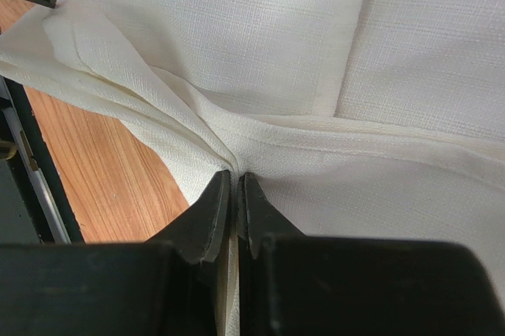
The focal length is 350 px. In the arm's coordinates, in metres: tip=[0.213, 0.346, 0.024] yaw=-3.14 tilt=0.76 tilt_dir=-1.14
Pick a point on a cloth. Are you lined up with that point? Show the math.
Cloth: pixel (357, 71)
Spot straight below the gripper: (237, 175)
Gap right in the image: about 0.048 m
Gap up in the image: about 0.046 m
Image right, in the arm's axes = (cos(yaw), sin(yaw)) = (cos(-3.14), sin(-3.14)) = (-1.000, -0.002)
Image up, in the arm's axes = (-sin(yaw), cos(yaw)) = (0.002, -1.000)
Move = gap right * image right + gap up * image up = 0.048 * (-1.000, -0.002) + 0.046 * (0.002, -1.000) = (-0.048, -0.046) m
Goal = tip + move = (0.213, 0.346) + (-0.048, -0.046) = (0.165, 0.300) m
Distance to move = sqrt((-0.048)^2 + (-0.046)^2) = 0.066 m
Lined up (within 0.02 m)? 0.066 >= 0.02, so no
